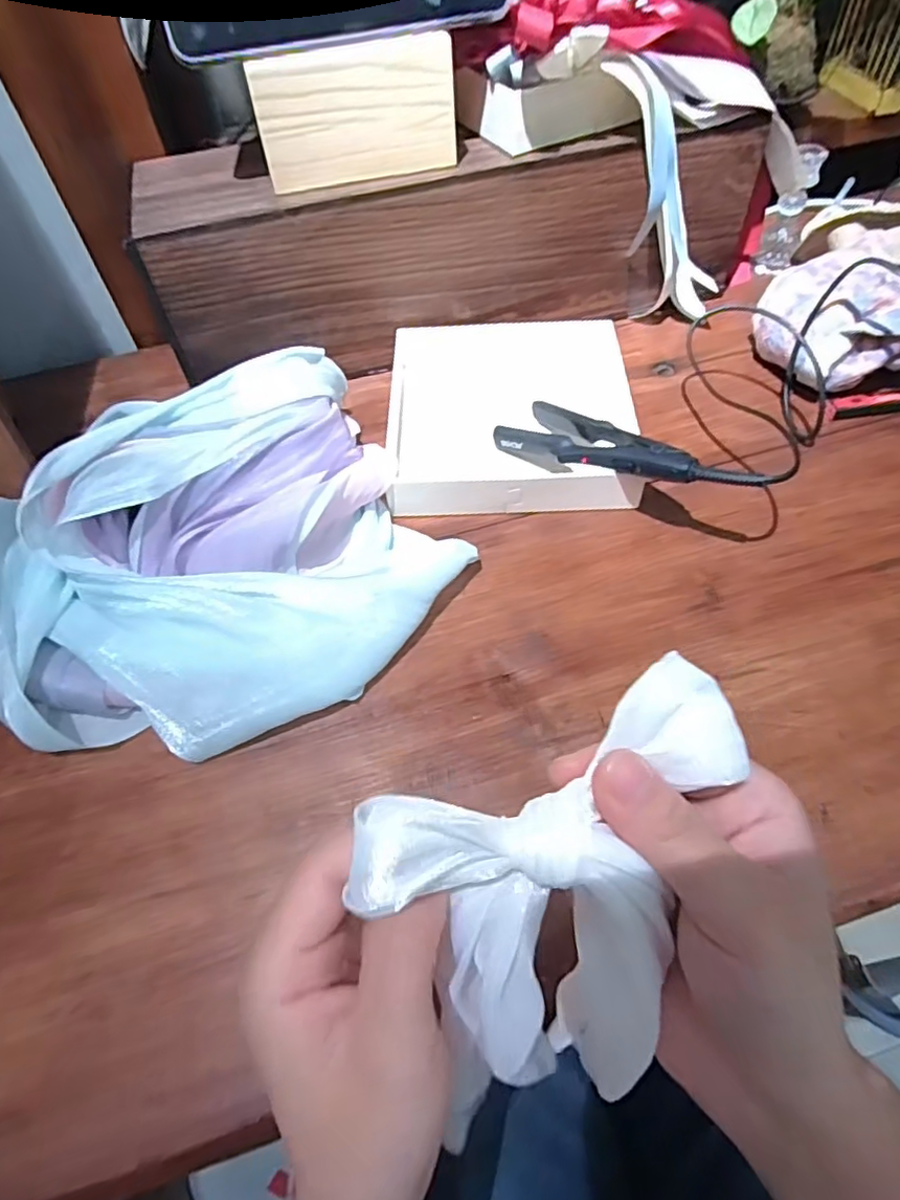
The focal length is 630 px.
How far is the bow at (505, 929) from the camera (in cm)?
18.4
